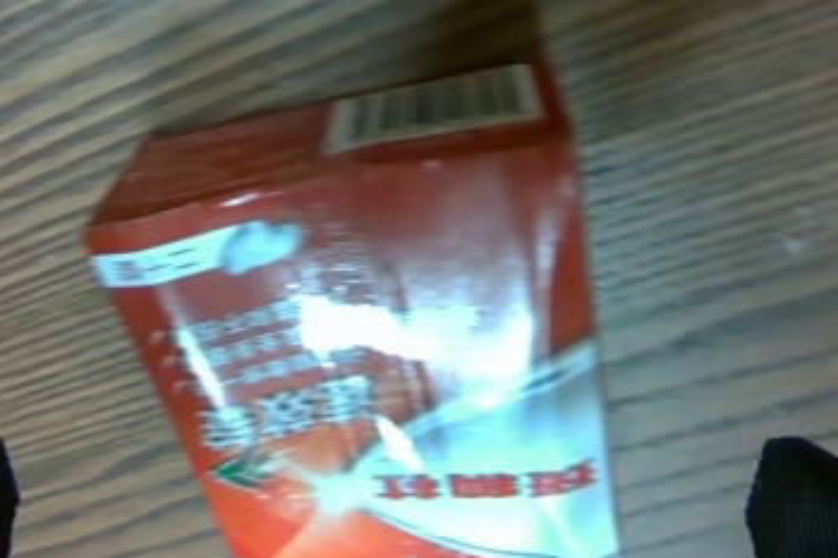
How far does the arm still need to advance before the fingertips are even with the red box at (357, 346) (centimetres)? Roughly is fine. 3
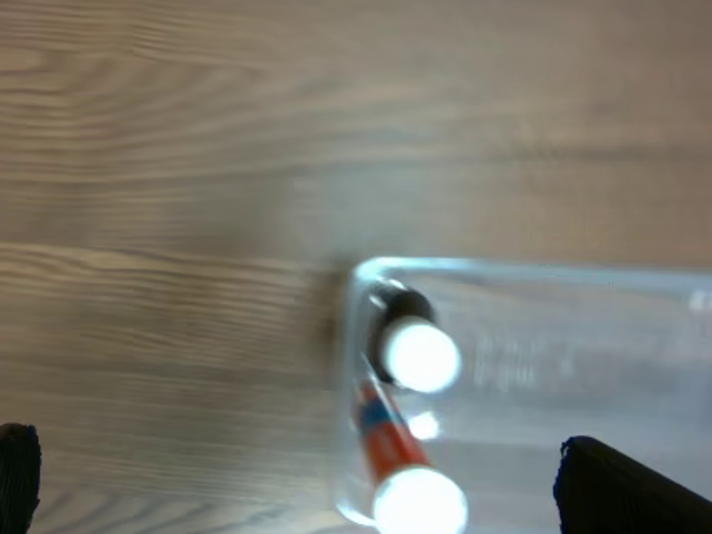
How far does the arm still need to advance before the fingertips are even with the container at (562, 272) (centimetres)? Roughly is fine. 25
